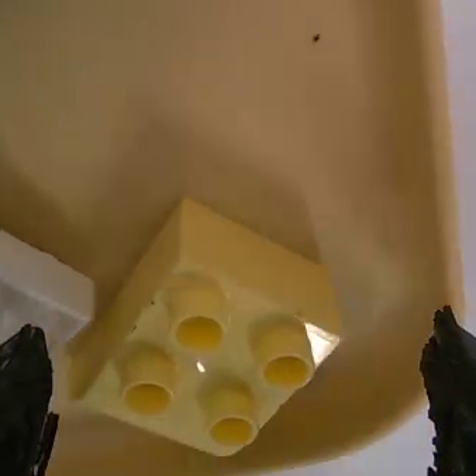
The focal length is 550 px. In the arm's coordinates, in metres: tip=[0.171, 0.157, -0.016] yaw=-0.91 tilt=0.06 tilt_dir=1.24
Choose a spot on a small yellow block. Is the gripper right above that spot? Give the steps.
Small yellow block: pixel (238, 334)
Where the gripper would land: (230, 356)
Gap right in the image ≈ 0.002 m
Gap up in the image ≈ 0.004 m
Image right, in the arm's axes = (cos(yaw), sin(yaw)) = (cos(-0.91), sin(-0.91)) = (0.614, -0.790)
Image up, in the arm's axes = (-sin(yaw), cos(yaw)) = (0.790, 0.614)
Move = gap right × image right + gap up × image up = 0.002 × (0.614, -0.790) + 0.004 × (0.790, 0.614) = (0.004, 0.001) m
Goal = tip + move = (0.171, 0.157) + (0.004, 0.001) = (0.175, 0.158) m
Length of the move = √(0.004² + 0.001²) = 0.004 m
Lined up (within 0.02 m)? 0.004 < 0.02, so yes
